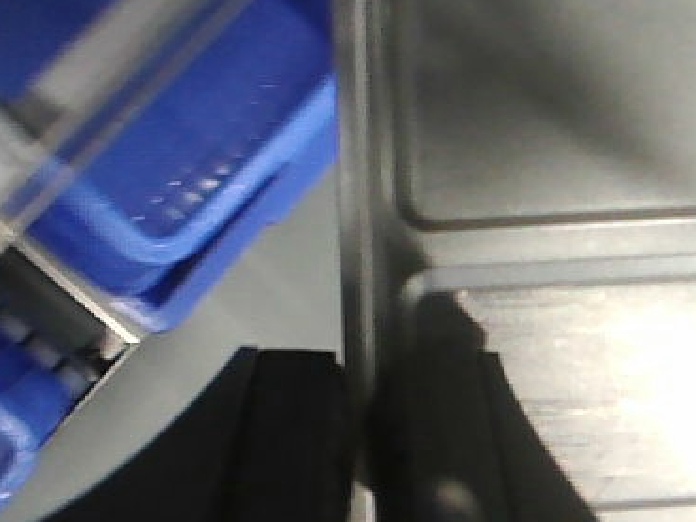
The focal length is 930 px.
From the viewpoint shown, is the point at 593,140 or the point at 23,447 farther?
the point at 23,447

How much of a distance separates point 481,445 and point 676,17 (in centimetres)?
6.8

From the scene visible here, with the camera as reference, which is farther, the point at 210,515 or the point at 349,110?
the point at 349,110

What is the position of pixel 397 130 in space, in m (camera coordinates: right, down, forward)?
(0.006, -0.017, 0.121)

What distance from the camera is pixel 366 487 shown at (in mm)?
115

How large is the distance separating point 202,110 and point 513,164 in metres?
0.737

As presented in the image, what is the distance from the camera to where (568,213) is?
12.7cm

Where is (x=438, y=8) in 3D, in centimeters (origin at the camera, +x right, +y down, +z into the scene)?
(1.1, -3.2, 11.6)

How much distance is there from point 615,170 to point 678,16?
0.022 metres

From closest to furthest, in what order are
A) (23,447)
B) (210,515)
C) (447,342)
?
(210,515), (447,342), (23,447)

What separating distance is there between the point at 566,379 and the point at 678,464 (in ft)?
0.076

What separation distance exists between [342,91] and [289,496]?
0.174 feet

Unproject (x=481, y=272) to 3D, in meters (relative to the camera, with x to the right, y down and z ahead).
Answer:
(0.018, 0.002, 0.127)

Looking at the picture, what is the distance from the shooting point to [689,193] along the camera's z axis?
12.8 cm

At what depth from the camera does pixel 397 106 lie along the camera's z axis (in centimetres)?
12.0

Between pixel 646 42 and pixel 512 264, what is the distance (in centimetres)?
3.4

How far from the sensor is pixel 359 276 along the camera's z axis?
115 mm

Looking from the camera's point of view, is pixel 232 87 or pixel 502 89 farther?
pixel 232 87

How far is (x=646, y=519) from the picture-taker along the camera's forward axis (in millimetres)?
143

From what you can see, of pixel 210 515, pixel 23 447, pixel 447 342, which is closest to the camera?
pixel 210 515

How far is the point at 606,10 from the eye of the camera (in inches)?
4.72

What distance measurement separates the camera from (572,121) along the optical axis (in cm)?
12.4

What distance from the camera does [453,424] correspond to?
8.9cm
